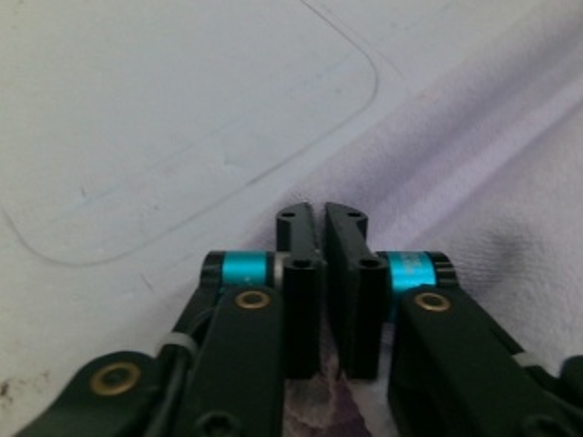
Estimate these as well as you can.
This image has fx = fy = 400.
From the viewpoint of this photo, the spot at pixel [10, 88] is 5.8 inches away.
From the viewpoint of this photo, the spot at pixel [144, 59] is 6.2 inches away.
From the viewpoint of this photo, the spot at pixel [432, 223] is 4.5 inches away.
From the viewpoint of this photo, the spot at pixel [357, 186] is 4.5 inches away.
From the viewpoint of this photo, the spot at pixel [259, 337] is 2.4 inches away.
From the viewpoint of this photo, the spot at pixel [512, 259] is 4.0 inches away.
